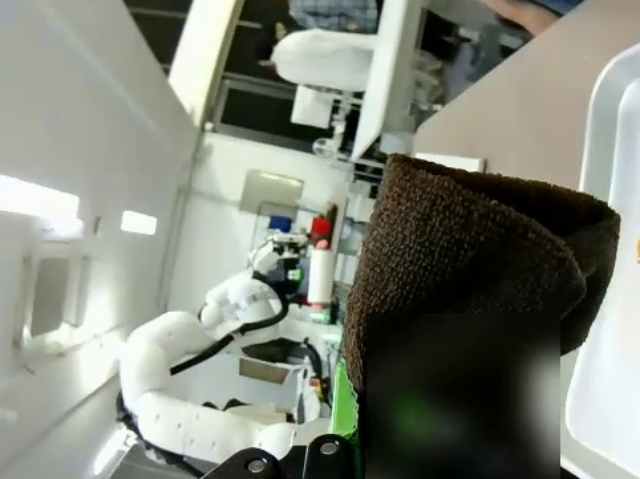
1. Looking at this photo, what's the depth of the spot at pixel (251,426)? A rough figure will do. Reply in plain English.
Estimated at 3 ft.
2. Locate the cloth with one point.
(465,279)
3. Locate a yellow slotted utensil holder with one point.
I can't tell, because I don't see any yellow slotted utensil holder.
